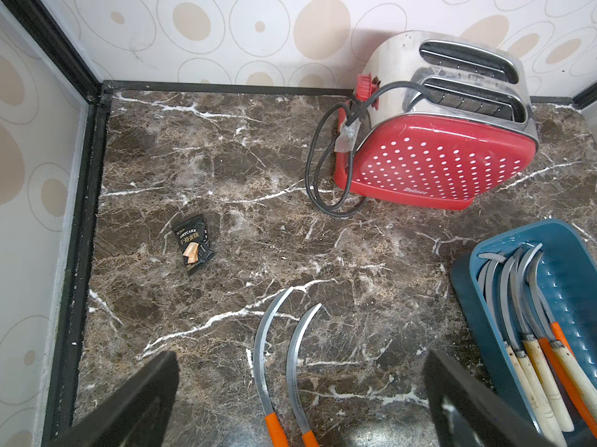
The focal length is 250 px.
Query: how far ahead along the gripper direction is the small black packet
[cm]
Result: 28.6
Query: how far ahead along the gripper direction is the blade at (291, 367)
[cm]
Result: 18.4
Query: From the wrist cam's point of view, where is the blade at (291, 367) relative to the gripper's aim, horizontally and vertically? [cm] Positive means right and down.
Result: -1.6, 26.6
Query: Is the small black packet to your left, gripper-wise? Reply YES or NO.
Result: YES
